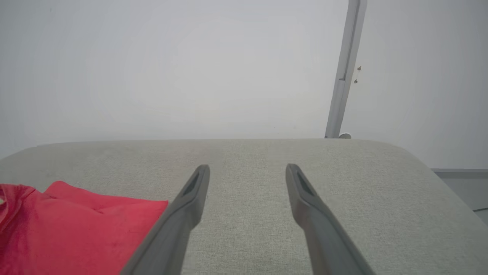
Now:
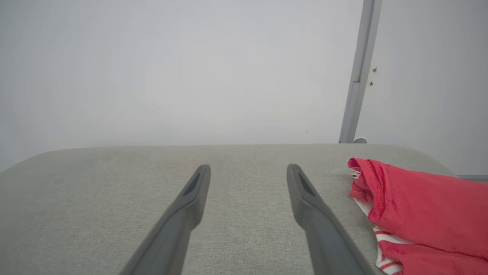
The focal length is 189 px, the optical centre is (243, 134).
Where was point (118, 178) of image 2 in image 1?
[111, 172]
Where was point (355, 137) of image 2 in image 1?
[340, 132]
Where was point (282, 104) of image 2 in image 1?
[271, 100]
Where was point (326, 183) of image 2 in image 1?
[309, 175]
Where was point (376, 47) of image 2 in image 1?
[361, 46]
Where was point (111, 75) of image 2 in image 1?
[100, 69]
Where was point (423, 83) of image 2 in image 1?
[404, 81]
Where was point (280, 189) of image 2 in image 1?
[267, 181]
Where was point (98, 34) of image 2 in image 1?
[87, 27]
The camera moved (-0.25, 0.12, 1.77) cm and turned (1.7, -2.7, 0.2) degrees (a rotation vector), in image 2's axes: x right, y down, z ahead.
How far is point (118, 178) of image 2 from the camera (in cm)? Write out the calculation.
In image 1: (111, 172)
Lens distortion: small
Without the rotation = (111, 172) rotated by (-1.7, 2.7, -0.2) degrees = (123, 177)
Disparity in x = 123 - 118 = 5 px, too small to triangulate
Estimated depth ≈ 36.3 cm
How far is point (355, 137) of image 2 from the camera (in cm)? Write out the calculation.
In image 1: (340, 132)
Lens distortion: small
Without the rotation = (340, 132) rotated by (-1.7, 2.7, -0.2) degrees = (352, 137)
Disparity in x = 352 - 355 = -3 px, too small to triangulate
Estimated depth ≈ 66.2 cm
